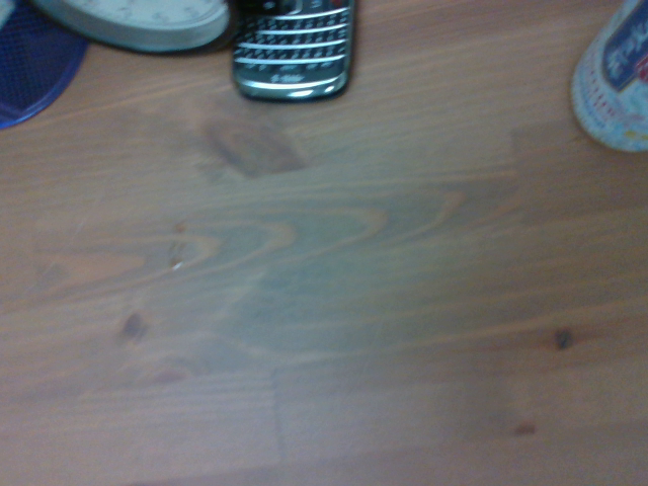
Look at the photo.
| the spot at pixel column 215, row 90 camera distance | 32.3 centimetres |
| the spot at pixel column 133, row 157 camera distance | 32.7 centimetres |
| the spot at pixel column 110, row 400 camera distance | 31.8 centimetres |
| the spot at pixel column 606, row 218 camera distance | 28.9 centimetres |
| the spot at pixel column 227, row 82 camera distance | 32.2 centimetres |
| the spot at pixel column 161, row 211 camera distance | 32.2 centimetres |
